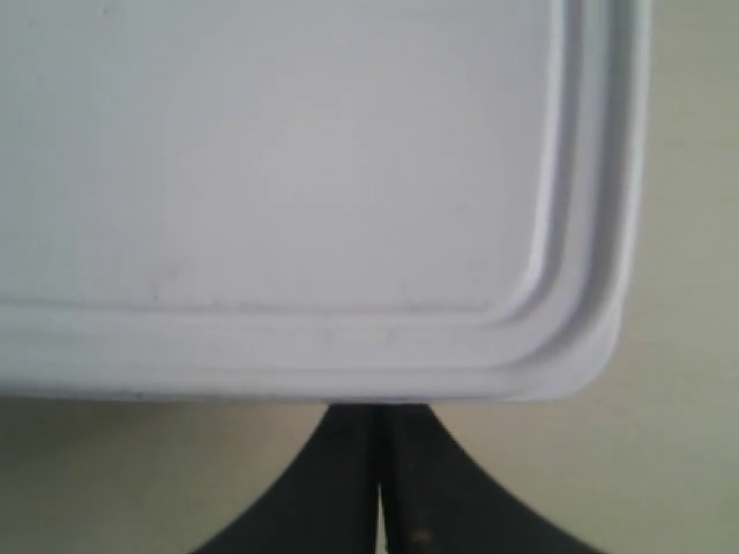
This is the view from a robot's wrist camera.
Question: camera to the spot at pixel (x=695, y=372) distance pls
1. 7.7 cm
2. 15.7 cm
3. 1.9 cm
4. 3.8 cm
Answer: 2.

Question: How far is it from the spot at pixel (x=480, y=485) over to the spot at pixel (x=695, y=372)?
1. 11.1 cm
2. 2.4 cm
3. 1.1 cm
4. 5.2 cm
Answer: 1.

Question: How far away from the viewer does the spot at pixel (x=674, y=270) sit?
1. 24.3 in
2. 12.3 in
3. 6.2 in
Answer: 3.

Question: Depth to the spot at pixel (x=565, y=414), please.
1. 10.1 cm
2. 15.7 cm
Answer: 2.

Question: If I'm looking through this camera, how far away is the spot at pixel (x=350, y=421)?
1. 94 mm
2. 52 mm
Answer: 1.

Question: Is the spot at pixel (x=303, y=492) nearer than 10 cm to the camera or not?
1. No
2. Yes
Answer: 2.

